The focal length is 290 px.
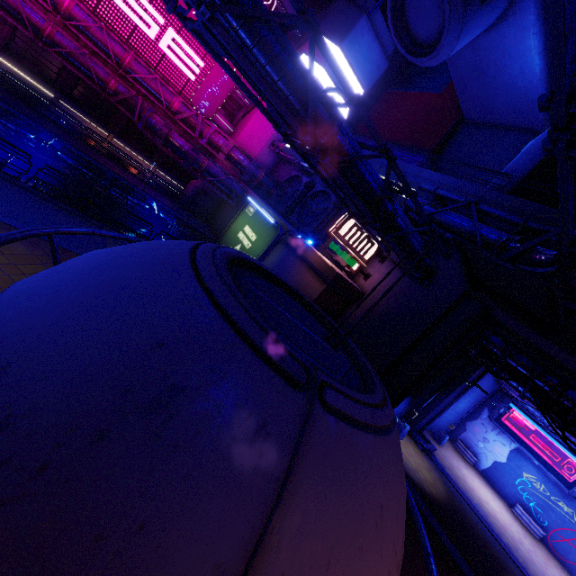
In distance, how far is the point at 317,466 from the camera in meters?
2.63

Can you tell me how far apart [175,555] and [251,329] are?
1807 mm

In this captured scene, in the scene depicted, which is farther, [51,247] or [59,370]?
[51,247]

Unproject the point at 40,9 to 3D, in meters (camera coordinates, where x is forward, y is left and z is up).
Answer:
(25.22, 21.71, 24.39)

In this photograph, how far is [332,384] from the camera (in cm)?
328

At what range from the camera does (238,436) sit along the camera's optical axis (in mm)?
2408

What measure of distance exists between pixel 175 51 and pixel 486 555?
45.4 m

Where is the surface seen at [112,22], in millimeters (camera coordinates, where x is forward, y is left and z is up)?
(26125, 15961, 24125)

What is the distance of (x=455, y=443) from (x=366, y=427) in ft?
108

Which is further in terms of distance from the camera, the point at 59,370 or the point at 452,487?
the point at 452,487

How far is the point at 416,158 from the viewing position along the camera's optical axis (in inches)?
1092

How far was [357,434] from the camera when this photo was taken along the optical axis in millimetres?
3094

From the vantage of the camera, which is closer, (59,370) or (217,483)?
(217,483)

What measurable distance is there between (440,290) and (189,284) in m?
15.8

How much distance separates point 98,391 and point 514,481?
118 feet

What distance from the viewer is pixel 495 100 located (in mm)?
22938

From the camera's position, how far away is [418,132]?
29875mm

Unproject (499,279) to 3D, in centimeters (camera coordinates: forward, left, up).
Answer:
(1245, -913, 37)

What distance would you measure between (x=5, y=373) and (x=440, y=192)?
1844cm

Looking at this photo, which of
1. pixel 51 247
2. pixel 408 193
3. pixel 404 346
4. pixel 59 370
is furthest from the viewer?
pixel 404 346

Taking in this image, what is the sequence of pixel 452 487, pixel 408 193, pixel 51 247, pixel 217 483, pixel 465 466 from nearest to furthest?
pixel 217 483 < pixel 51 247 < pixel 408 193 < pixel 452 487 < pixel 465 466

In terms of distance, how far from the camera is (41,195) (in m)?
12.5

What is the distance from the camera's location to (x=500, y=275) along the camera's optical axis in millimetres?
11961
